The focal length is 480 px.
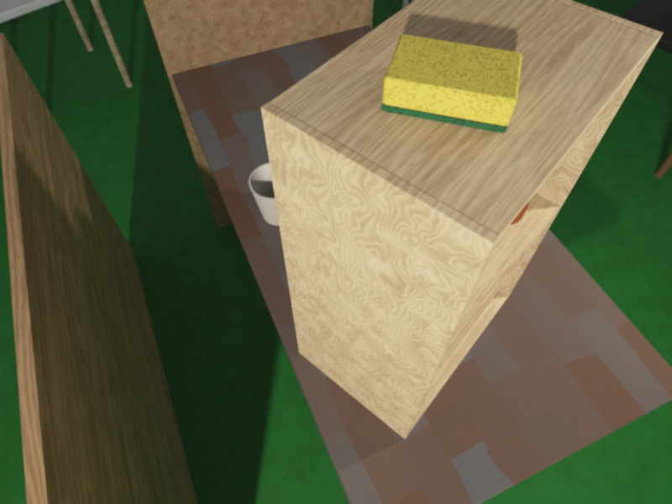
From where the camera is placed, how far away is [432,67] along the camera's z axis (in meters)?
0.369

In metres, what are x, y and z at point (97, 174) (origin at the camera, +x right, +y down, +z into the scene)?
(-0.919, -0.300, 1.872)

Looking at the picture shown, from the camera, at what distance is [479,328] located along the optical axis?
0.804 m

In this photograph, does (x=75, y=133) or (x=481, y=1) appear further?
(x=75, y=133)

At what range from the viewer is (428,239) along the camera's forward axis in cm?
35.5

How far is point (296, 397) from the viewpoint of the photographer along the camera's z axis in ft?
4.502

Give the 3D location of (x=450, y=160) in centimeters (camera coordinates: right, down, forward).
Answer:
(8.4, -6.7, 35.5)

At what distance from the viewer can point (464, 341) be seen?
0.791m

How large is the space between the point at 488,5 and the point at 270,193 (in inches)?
22.26

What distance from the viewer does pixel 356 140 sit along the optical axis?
36.7 cm

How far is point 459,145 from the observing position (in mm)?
364

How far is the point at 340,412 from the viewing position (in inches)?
28.86

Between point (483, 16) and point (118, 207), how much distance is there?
1610mm

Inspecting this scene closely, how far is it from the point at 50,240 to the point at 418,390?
2.192 ft

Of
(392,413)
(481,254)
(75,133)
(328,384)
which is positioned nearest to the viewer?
(481,254)

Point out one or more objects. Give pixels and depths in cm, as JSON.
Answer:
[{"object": "sponge", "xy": [452, 83], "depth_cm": 35.7}]

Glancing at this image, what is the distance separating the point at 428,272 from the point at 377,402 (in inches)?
14.20

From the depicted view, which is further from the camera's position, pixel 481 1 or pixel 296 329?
pixel 296 329
